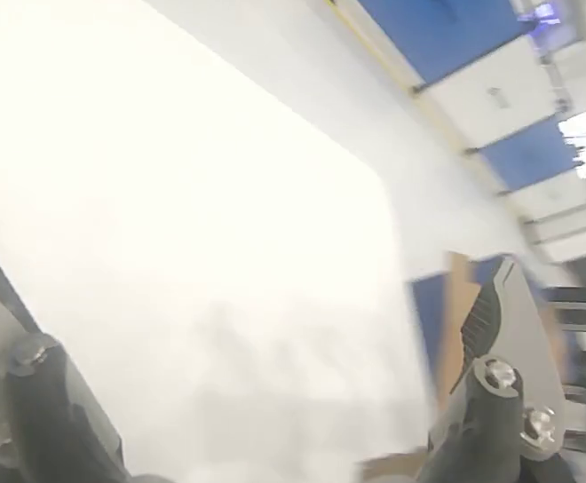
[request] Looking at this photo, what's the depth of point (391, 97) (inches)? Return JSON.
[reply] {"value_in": 142.8}
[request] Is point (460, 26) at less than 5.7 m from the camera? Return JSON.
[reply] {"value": true}
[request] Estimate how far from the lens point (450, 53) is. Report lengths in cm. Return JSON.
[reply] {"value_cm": 368.3}
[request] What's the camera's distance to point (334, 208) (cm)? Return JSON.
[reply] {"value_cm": 71.3}
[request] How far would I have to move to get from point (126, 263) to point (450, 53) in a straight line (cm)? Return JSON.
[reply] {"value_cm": 399.9}
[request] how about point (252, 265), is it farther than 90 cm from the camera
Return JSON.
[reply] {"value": false}
